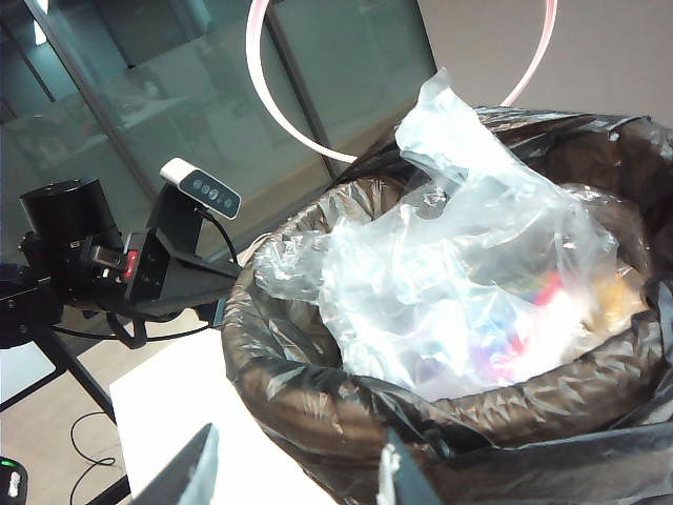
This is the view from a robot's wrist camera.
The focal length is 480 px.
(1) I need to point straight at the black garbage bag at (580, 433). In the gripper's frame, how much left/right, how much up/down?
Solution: 3.0 inches to the right, 1.4 inches down
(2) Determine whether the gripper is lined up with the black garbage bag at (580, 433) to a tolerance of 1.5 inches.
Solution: no
